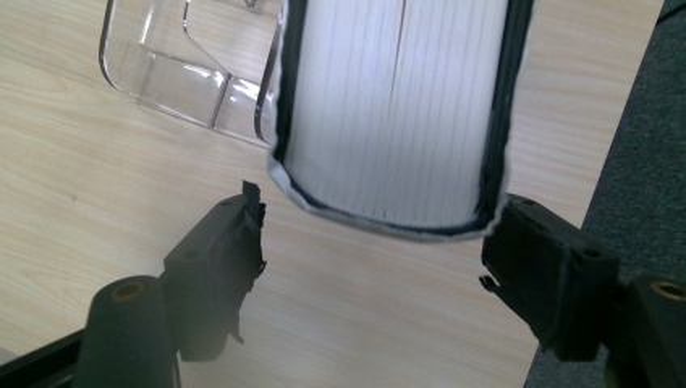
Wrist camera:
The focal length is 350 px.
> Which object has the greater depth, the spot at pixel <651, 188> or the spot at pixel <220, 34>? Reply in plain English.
The spot at pixel <651, 188> is the farther one.
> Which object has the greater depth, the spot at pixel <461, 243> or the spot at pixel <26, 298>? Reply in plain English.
The spot at pixel <26, 298> is the farther one.
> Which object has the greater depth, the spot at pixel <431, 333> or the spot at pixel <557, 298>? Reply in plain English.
The spot at pixel <431, 333> is the farther one.
